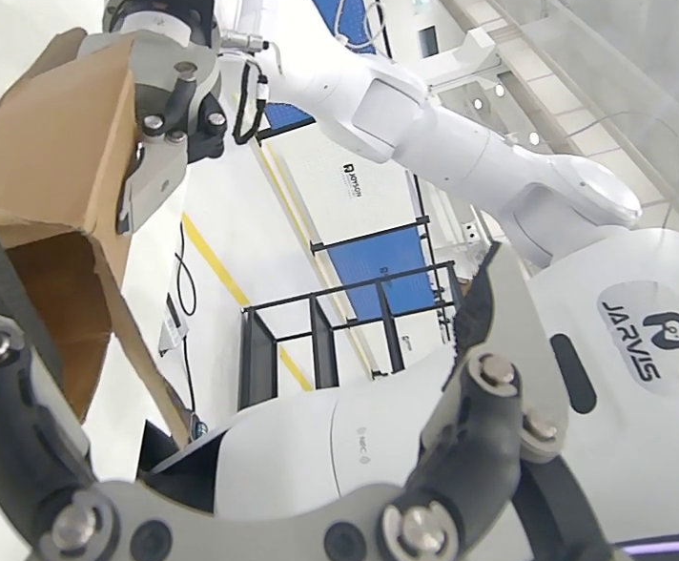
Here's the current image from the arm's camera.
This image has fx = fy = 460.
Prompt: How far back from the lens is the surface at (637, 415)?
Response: 38.1 centimetres

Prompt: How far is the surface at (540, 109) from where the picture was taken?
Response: 502.4 centimetres

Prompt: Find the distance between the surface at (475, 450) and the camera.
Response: 7.8 centimetres

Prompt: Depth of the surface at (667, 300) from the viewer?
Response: 41.2 centimetres

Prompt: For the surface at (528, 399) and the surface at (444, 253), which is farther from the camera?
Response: the surface at (444, 253)

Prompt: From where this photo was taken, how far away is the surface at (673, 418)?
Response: 37.0 centimetres

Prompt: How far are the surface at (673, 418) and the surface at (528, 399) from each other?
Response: 35.1 centimetres

